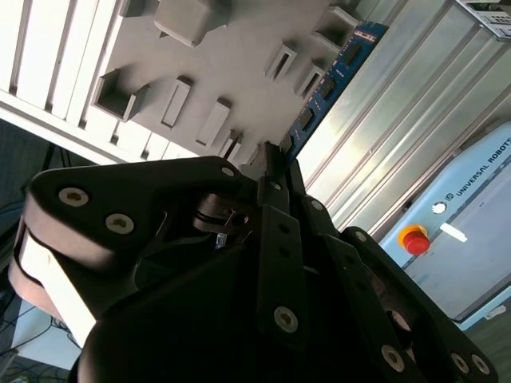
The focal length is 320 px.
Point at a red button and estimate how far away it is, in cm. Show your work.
Pixel: (416, 242)
Edge pixels: (409, 232), (422, 253)
Apparent size = sqrt((422 - 409)^2 + (253 - 232)^2) = 25 px
True size ≈ 3.0 cm
Distance = focal length * true size / apparent size = 320 * 3.0 / 25 = 38.4 cm
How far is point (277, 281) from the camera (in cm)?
7.9
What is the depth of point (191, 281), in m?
0.07
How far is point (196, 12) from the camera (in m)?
0.18
